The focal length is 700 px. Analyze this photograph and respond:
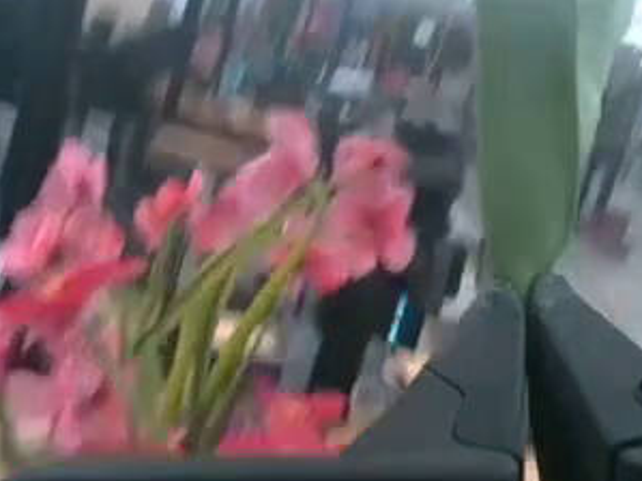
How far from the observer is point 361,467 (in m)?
0.04

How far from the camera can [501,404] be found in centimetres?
6.4

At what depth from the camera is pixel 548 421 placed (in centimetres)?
7.7

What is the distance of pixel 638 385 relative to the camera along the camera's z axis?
0.213ft

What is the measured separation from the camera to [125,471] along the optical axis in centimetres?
3.7

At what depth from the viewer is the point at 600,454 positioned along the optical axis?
6.0 cm

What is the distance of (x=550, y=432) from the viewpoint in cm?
7.6

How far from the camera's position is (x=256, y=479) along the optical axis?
3.5 cm

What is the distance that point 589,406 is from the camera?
0.06 m
